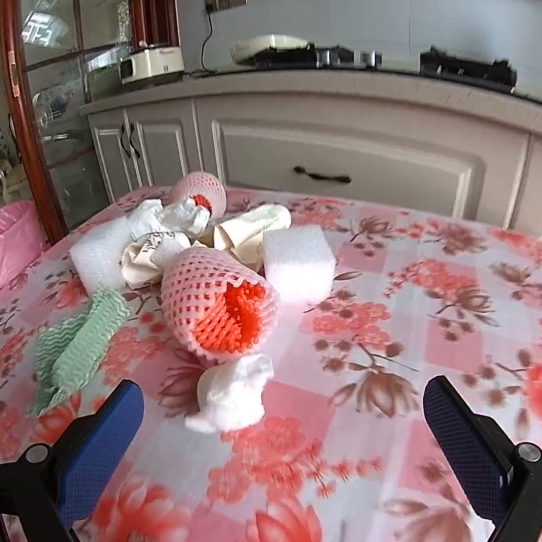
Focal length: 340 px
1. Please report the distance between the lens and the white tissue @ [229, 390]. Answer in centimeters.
20.2 centimeters
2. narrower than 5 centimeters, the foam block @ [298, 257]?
no
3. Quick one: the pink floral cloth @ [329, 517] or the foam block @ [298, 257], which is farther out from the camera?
the foam block
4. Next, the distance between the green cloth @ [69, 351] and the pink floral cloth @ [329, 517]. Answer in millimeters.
230 millimeters
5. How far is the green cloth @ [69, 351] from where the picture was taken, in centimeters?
23.0 centimeters
